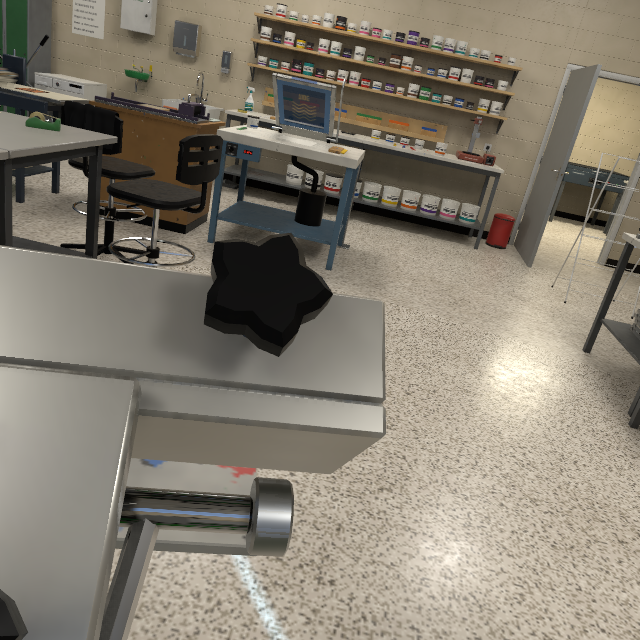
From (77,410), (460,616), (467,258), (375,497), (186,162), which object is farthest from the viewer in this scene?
(467,258)

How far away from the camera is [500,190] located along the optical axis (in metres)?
6.947

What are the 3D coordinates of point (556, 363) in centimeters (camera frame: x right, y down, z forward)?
(155.1, 28.5, 378.2)

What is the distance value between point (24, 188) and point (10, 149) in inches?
111.62

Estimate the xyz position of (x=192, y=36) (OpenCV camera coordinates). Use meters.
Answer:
(-1.476, -3.283, 6.677)

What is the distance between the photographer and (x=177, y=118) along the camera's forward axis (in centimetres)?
449.0

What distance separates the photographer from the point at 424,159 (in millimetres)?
6263

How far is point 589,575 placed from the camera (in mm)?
2001

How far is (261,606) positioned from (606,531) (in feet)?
4.673

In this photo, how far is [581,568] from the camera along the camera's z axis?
202.6 centimetres

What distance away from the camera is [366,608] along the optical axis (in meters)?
1.689

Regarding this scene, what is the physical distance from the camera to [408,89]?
652.1cm

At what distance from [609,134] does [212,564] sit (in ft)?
34.311

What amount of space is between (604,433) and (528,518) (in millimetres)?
1044

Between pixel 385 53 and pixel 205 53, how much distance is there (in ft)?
6.980

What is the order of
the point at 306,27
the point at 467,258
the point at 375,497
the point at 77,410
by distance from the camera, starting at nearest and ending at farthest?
the point at 77,410 → the point at 375,497 → the point at 467,258 → the point at 306,27

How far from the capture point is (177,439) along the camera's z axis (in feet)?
0.841

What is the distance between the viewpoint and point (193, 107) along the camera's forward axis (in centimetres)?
444.5

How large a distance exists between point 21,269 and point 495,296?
498.3 centimetres

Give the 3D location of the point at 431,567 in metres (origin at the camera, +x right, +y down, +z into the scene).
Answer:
(0.365, 0.811, 1.890)

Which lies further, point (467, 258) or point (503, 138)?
point (503, 138)

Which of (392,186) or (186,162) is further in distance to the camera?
(392,186)

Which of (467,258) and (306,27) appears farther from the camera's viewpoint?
(306,27)
